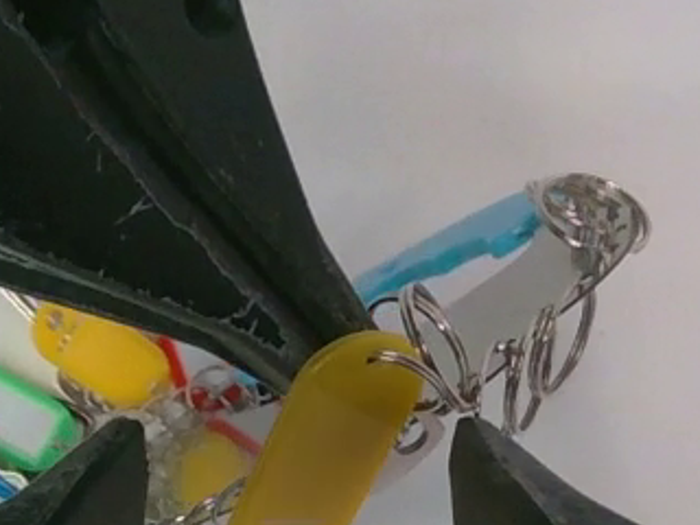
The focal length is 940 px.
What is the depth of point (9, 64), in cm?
8.4
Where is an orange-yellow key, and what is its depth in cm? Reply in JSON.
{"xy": [355, 397], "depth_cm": 14.1}
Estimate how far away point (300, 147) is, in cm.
33.0
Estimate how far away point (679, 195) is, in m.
0.392
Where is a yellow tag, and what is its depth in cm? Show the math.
Location: (97, 348)
Edge pixels: (34, 322), (167, 389)
Span in the image = √((167 − 34)² + (389 − 322)²) = 149 px
Physical span ≈ 4.5 cm
Depth = focal length × physical span / span in the image = 940 × 4.5 / 149 = 28.4 cm
